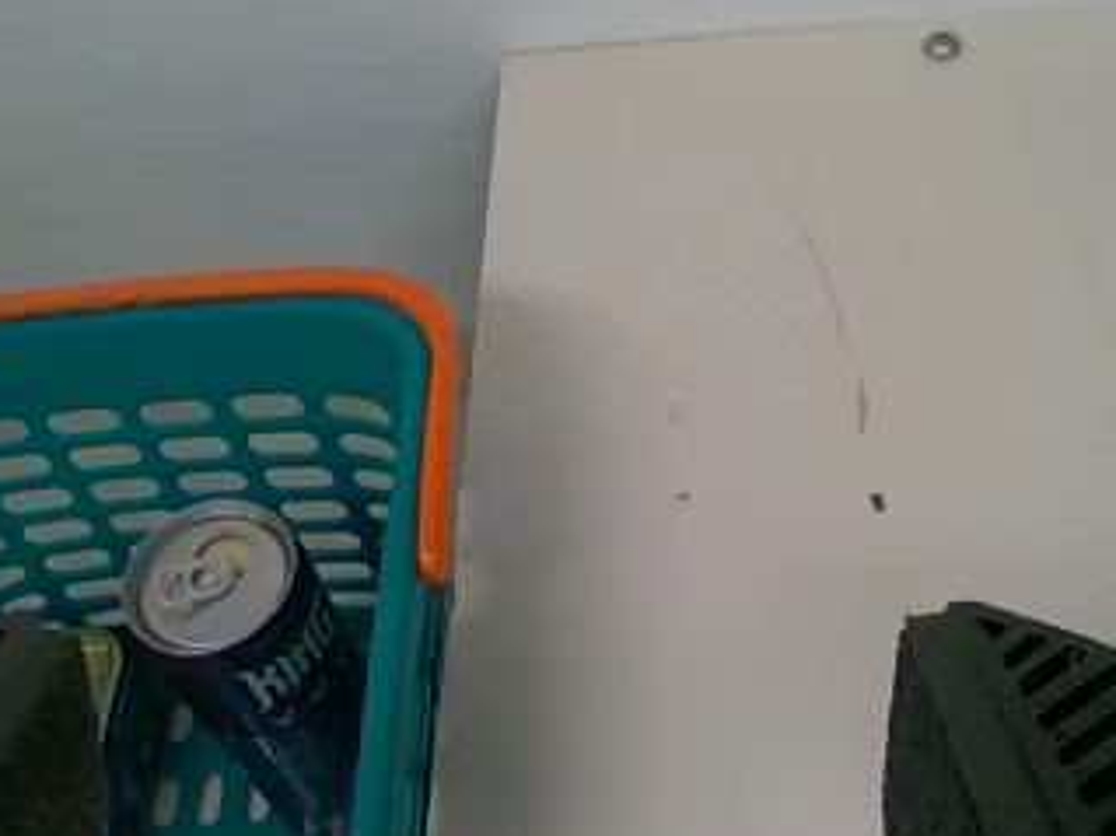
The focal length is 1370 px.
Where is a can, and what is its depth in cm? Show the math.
Position in the image: (229, 613)
Opposite edges: (208, 719), (334, 617)
Span in pixels = sqrt((334 - 208)^2 + (719 - 617)^2) = 162 px
Physical span: about 5.0 cm
Distance = focal length * physical span / span in pixels = 1370 * 5.0 / 162 = 42.3 cm
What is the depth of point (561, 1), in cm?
52.5
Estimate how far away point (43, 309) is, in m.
0.449
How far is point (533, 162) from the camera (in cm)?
50.9
